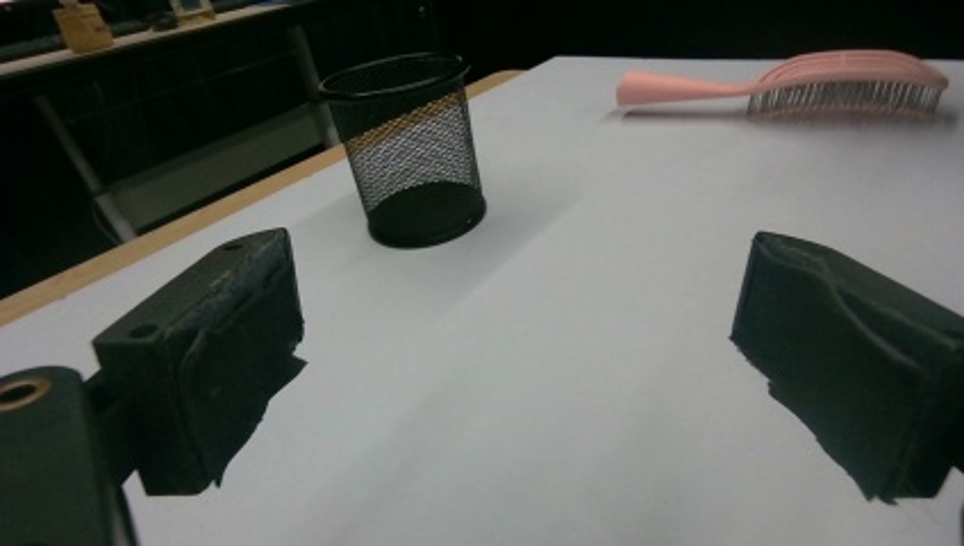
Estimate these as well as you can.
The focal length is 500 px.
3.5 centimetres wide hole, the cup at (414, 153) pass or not no
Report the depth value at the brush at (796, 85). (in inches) Around 15.3 inches.
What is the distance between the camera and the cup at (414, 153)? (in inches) Roughly 11.1 inches.
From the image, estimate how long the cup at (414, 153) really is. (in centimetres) Maybe 12.7 centimetres.
